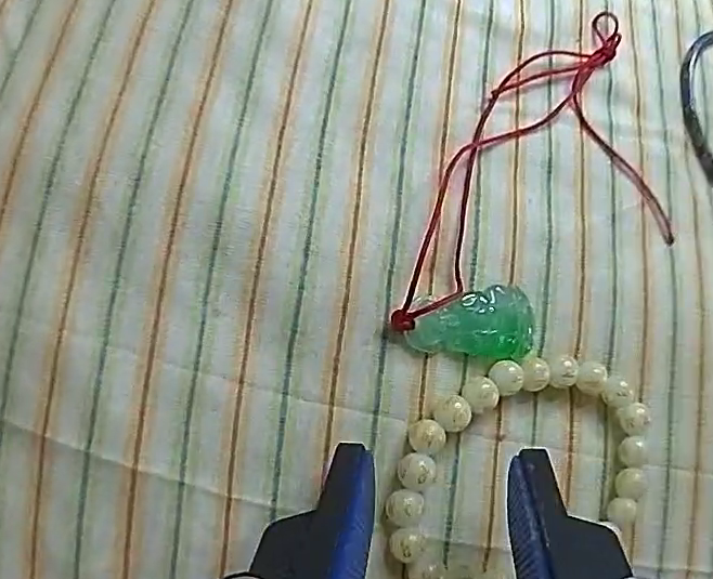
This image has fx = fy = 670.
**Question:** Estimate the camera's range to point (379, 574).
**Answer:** Point (379, 574) has a depth from the camera of 12.6 centimetres.

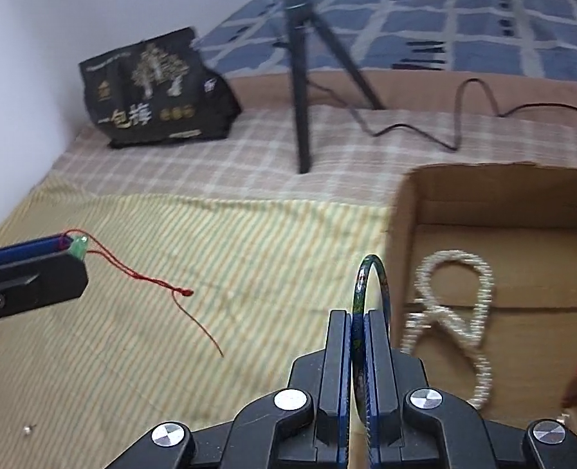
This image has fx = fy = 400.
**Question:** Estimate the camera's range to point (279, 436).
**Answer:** Point (279, 436) has a depth from the camera of 7.2 centimetres.

